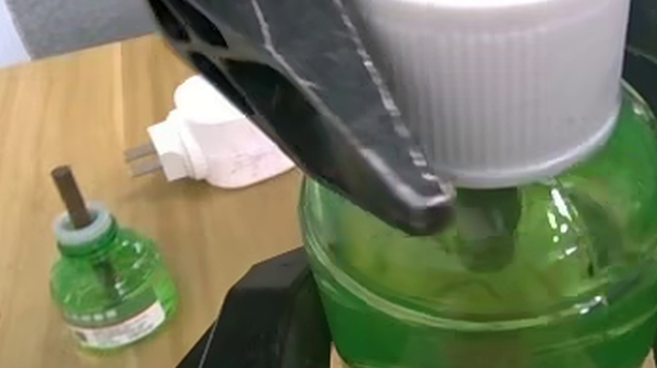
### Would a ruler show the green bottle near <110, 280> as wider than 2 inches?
no

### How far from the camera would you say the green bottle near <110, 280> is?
The green bottle near <110, 280> sits about 0.280 metres away.

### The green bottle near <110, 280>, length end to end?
0.073 metres.

